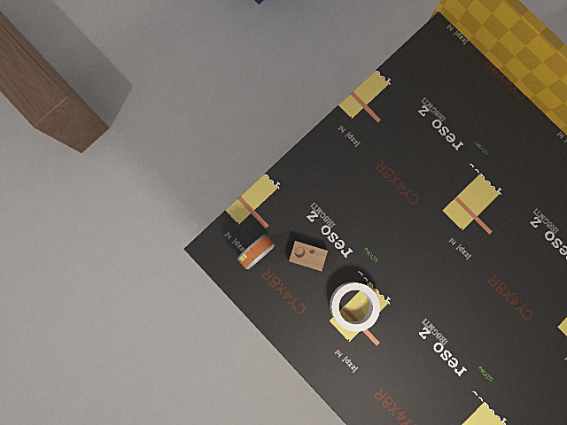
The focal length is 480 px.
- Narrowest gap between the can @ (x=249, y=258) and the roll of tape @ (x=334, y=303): 17 cm
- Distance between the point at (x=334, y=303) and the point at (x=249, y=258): 21 cm
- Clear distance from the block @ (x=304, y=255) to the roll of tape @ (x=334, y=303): 5 cm
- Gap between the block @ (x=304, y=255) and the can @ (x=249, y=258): 4 cm
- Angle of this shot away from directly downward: 6 deg
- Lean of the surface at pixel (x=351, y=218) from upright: 90 deg
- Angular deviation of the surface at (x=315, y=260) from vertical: 90 deg
